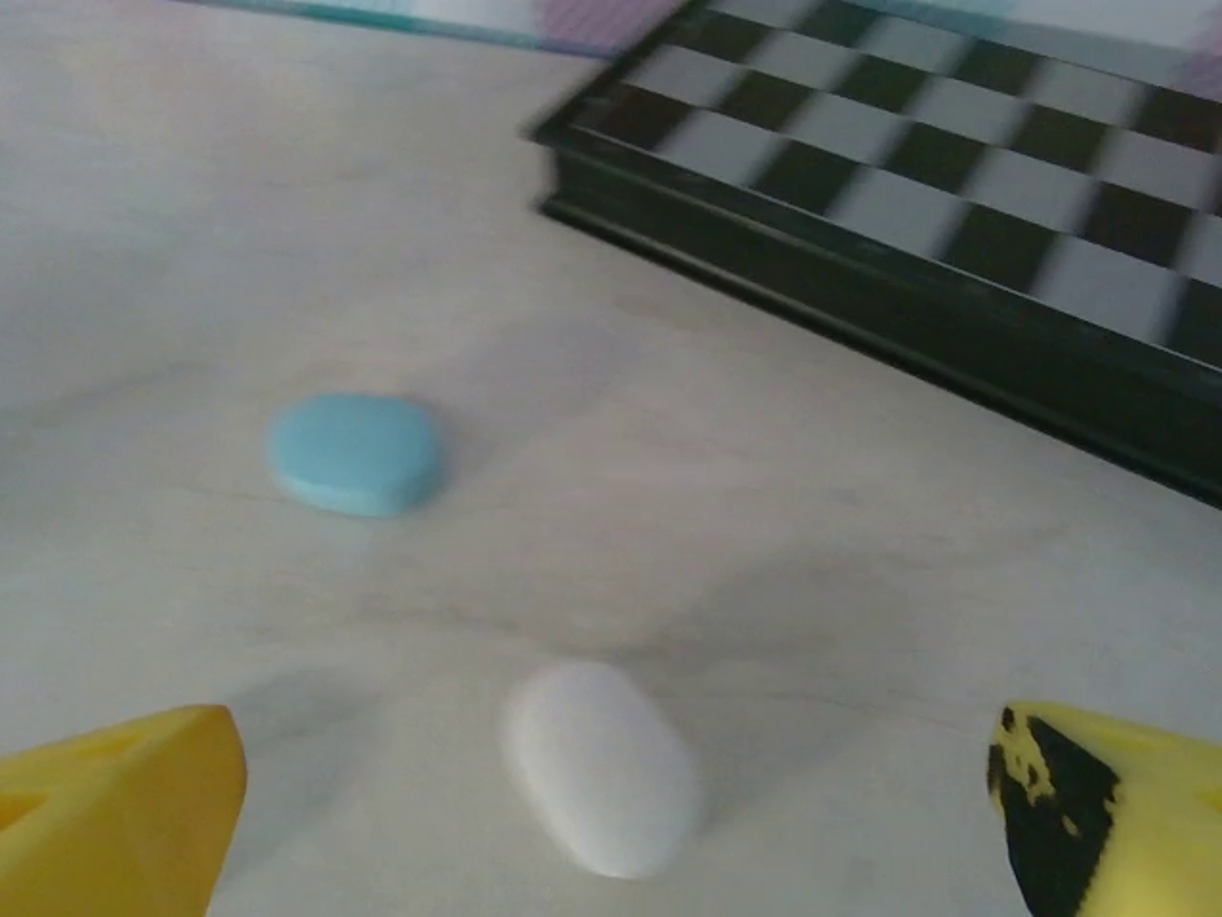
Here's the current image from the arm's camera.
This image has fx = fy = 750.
Moving the chessboard at pixel x=917, y=213 away from the photo's centre by pulling: which side is the puller on, right or left? Answer: right
Starting at the middle of the photo, does the path to the blue case at pixel x=358, y=453 head towards or away from the left border? Answer: towards
